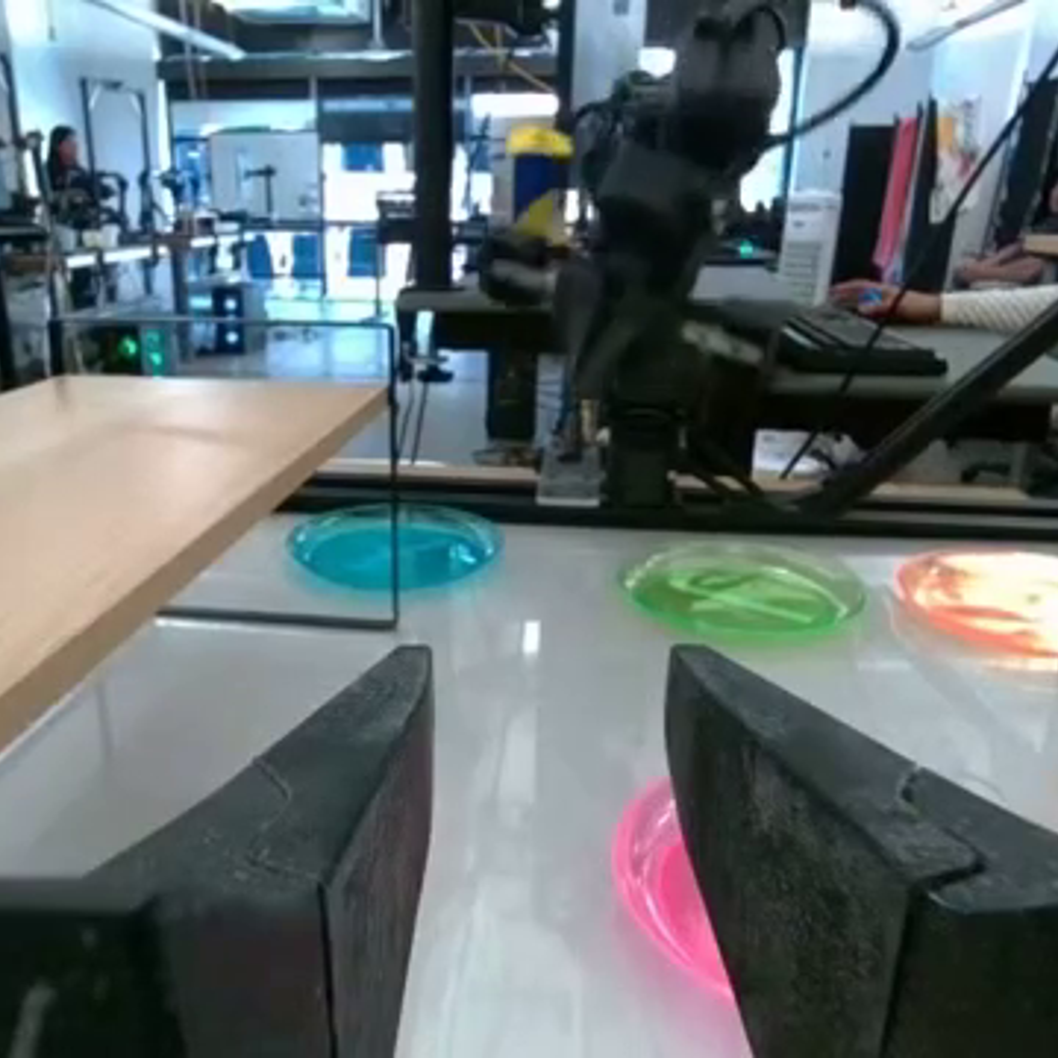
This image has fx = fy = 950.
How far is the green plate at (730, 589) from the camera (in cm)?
61.5
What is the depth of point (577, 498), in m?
0.772
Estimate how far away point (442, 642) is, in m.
0.553
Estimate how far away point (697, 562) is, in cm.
65.6
